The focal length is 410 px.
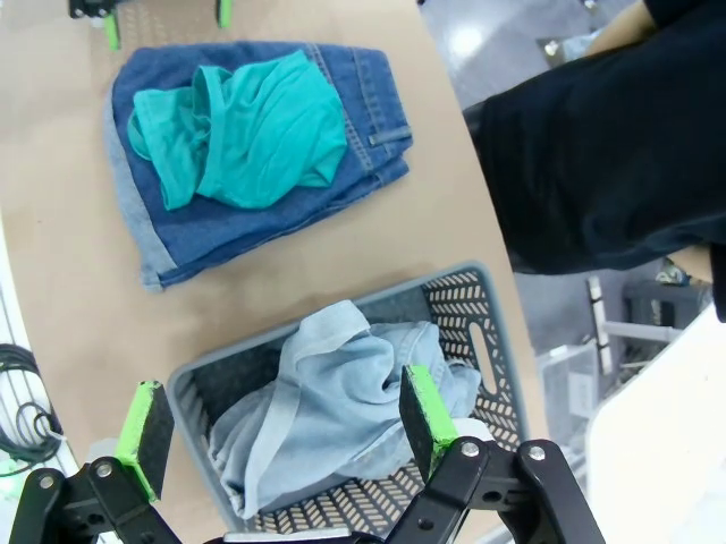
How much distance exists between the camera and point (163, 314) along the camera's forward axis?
15.85 inches

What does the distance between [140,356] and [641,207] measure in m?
0.607

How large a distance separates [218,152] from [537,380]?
50.7 centimetres

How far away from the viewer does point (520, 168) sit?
22.29 inches

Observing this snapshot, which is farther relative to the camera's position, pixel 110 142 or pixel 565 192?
pixel 565 192

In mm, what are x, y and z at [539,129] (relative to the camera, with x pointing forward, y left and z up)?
(511, -246, 211)

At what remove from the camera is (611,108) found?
0.392m

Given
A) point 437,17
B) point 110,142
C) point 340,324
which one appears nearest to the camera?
point 340,324

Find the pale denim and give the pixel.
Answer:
(329,408)

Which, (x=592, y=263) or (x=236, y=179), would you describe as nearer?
(x=236, y=179)

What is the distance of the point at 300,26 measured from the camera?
1.473 ft

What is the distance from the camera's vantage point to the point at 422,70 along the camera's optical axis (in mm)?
499

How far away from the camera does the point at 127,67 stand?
0.330m

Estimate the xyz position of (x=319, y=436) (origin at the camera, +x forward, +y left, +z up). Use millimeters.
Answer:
(317, 36, -129)

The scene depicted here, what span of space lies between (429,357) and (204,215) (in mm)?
248

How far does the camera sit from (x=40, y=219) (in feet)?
1.167

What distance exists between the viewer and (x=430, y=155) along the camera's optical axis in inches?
19.66

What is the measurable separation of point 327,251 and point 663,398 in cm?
75.3
